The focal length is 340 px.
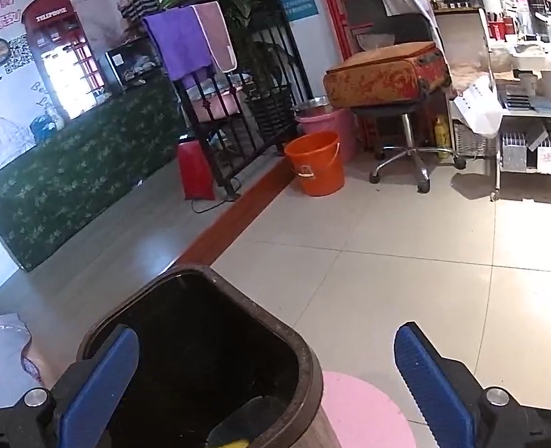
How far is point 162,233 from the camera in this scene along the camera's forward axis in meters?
1.63

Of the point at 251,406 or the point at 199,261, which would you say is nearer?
the point at 251,406

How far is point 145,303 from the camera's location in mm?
411

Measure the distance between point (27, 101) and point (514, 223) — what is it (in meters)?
3.26

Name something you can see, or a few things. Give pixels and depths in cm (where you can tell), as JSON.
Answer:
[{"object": "swivel stool", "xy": [406, 125], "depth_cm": 149.2}, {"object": "orange bucket", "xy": [316, 162], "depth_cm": 157.8}, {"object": "green-draped counter", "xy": [75, 178], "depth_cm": 214.1}, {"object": "product trolley", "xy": [546, 118]}, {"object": "pink round stool", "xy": [382, 436], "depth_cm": 41.1}]

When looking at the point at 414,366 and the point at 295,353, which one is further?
the point at 295,353

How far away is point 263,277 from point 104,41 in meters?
2.71

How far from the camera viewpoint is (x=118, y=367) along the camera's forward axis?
87 mm

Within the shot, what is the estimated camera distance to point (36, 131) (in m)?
2.12

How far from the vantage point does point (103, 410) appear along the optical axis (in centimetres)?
7.5

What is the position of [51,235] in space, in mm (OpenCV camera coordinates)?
(-1589, 67, 2015)

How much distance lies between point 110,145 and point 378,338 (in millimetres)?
2333

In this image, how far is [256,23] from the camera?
1.85 meters

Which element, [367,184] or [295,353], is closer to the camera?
[295,353]

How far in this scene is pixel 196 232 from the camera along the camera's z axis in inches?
59.57

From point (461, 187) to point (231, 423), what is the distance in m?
1.32

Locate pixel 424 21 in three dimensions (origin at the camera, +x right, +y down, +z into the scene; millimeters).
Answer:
(699, -956, 1264)

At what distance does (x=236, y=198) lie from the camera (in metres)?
1.65
